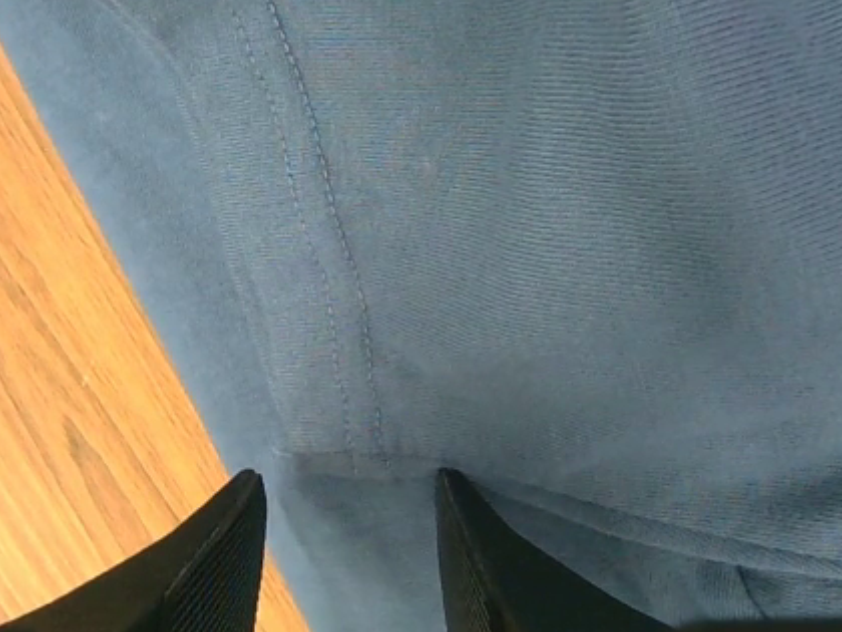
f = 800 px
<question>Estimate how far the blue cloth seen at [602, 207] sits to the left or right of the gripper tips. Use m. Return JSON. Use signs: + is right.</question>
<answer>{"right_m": 0.036}</answer>
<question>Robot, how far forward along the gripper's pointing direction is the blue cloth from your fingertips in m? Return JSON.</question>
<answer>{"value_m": 0.008}</answer>
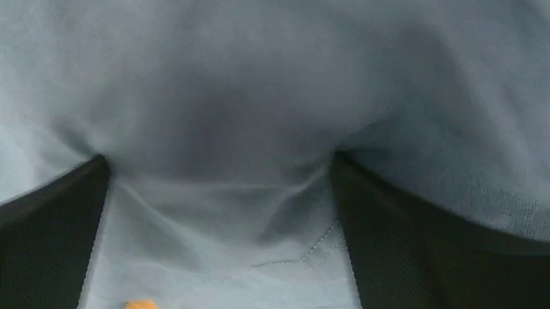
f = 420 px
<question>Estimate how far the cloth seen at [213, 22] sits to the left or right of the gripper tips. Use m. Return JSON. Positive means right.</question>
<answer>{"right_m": -0.001}</answer>
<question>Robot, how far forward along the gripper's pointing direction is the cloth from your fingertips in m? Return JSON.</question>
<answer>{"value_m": 0.027}</answer>
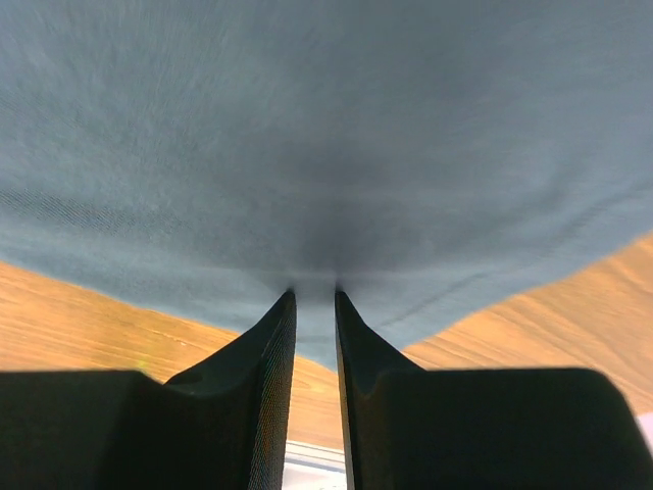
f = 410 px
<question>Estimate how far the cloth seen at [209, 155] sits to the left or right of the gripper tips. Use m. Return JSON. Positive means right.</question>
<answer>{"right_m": -0.024}</answer>
